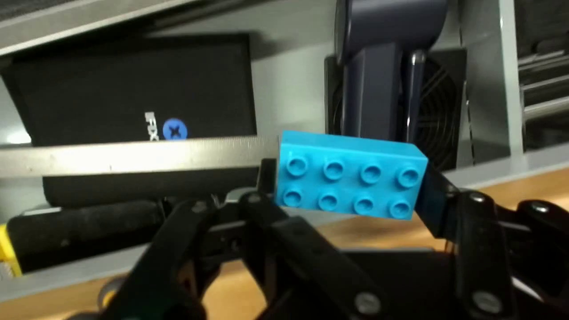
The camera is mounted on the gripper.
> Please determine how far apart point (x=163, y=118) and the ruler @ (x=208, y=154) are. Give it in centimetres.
Approximately 4.9 cm.
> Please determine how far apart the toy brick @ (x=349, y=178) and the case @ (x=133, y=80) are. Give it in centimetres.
Approximately 21.3 cm.
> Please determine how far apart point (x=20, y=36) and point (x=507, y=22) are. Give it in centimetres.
Approximately 35.5 cm.
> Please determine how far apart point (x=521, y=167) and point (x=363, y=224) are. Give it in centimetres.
Approximately 12.5 cm.
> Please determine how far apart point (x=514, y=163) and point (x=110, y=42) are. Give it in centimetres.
Approximately 32.6 cm.
